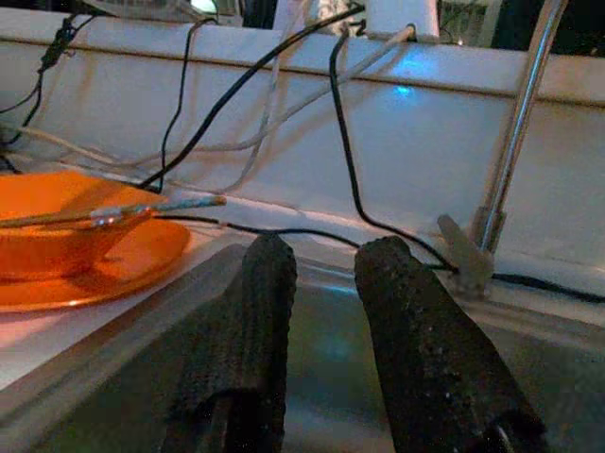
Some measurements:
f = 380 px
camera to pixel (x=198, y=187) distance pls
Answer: 49.0 cm
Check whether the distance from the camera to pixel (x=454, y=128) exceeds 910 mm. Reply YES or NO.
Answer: NO
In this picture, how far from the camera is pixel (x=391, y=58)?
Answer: 38.2 cm
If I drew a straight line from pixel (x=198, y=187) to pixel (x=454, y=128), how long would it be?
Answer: 31.3 cm
